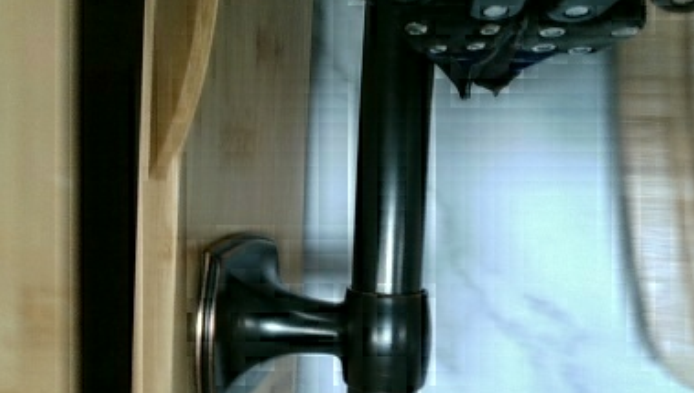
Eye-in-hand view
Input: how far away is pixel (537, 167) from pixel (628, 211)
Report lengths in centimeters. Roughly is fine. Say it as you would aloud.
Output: Four centimetres
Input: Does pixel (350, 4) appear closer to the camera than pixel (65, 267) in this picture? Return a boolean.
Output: False
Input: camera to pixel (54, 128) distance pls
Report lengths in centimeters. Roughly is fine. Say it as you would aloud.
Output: Fifteen centimetres
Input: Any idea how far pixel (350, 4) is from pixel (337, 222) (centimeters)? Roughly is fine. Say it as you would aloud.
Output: Ten centimetres
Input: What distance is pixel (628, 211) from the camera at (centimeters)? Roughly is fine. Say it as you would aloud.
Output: Twenty-two centimetres
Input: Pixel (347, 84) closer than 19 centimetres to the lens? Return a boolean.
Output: False
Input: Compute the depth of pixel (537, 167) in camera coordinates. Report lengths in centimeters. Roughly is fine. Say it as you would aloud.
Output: Twenty-three centimetres
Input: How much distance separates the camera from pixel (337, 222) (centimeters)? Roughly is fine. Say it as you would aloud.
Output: Twenty-six centimetres
